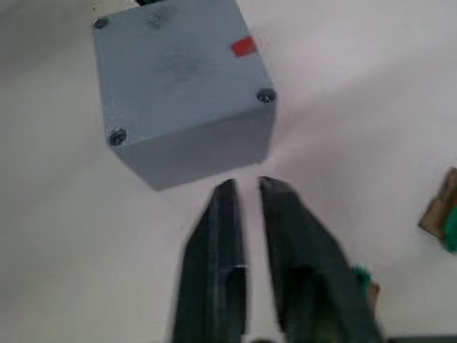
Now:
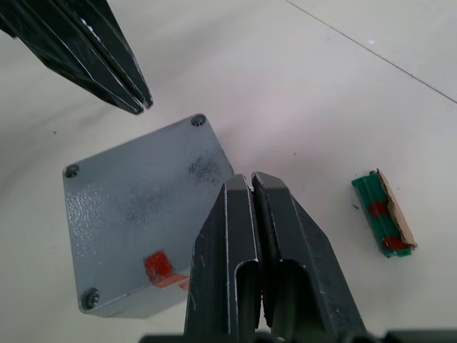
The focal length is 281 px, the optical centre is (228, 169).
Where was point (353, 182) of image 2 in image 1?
moved
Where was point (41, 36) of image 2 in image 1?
out of view
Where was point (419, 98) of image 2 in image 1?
out of view
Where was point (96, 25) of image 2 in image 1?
out of view
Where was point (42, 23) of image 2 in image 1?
out of view
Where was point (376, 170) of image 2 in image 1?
moved
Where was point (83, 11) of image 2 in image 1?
out of view
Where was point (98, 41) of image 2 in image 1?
out of view
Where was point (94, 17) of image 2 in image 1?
out of view
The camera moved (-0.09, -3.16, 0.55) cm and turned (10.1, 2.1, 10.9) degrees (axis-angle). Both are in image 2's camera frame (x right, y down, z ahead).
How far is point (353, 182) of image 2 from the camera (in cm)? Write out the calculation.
In image 1: it moved, so can't triangulate
Estimated depth ≈ 17.7 cm
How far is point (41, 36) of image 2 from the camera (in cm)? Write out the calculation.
In image 1: out of view, so can't triangulate
Estimated depth ≈ 9.6 cm
